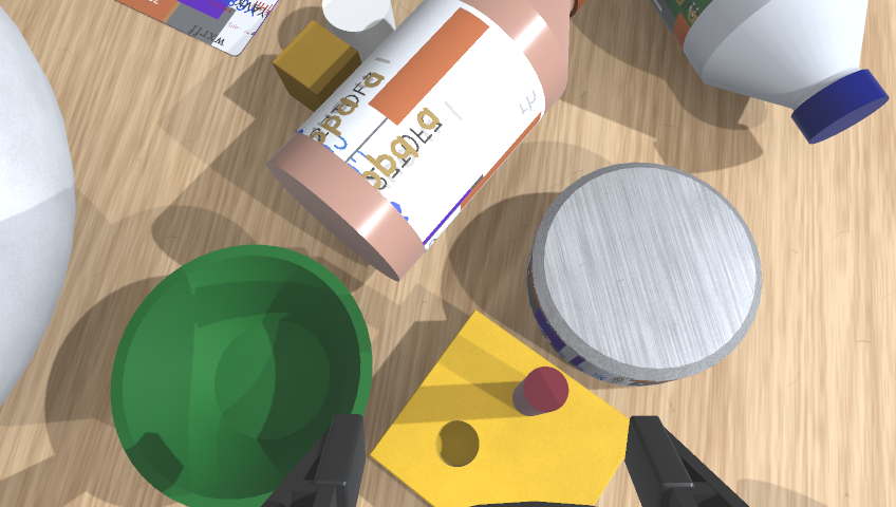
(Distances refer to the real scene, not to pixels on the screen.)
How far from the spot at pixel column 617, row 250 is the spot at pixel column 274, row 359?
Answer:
143 mm
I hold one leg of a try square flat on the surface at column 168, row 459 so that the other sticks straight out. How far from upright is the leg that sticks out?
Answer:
62 degrees
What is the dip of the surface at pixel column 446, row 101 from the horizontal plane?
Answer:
21 degrees
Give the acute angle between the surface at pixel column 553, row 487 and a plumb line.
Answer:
90 degrees
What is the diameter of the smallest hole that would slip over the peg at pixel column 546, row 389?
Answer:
13 mm
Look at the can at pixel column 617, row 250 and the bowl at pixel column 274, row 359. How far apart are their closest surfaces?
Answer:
64 mm
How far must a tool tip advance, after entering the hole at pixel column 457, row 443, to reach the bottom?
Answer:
12 mm
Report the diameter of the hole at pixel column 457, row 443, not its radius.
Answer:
16 mm
